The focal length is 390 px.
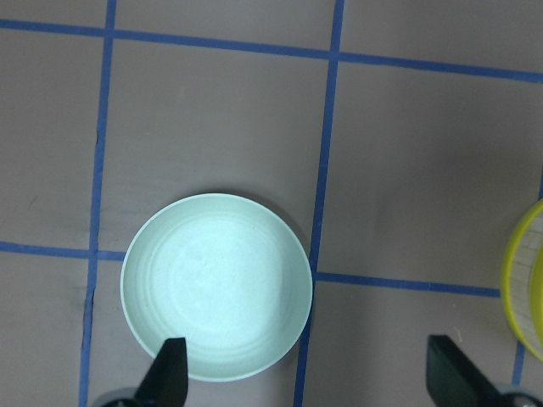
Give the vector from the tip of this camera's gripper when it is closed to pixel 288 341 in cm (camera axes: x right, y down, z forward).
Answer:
(0.3, 8.9, 25.7)

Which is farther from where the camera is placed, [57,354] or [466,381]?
[57,354]

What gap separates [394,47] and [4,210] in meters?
0.465

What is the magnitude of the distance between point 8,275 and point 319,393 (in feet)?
1.226

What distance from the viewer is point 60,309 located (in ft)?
1.445

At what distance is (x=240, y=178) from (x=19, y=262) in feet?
0.871

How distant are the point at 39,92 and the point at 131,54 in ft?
0.359

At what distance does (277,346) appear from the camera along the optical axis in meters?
0.423

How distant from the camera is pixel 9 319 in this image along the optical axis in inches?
17.38

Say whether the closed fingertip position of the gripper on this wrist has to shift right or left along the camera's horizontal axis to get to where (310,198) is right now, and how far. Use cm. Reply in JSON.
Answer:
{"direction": "right", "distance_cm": 2.8}

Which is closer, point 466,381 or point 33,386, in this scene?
point 466,381

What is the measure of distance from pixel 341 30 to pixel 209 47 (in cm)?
14.3

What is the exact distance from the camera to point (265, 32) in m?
0.424

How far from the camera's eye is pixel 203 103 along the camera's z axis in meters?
0.428

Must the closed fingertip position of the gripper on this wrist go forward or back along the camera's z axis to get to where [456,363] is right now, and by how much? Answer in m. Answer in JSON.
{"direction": "back", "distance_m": 0.035}

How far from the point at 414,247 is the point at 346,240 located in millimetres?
76

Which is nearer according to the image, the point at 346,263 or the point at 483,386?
the point at 483,386

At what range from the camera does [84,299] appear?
0.440 meters

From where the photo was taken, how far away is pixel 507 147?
1.408 ft

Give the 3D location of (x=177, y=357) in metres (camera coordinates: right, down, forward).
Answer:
(-0.034, 0.053, 0.135)

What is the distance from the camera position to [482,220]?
1.419 ft

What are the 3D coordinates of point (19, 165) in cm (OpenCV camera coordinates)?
(-28.3, -4.1, 43.2)

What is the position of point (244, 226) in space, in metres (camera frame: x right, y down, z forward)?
(-0.033, 0.026, 0.430)

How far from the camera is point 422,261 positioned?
43.6 cm

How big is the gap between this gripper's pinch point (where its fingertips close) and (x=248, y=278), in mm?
277
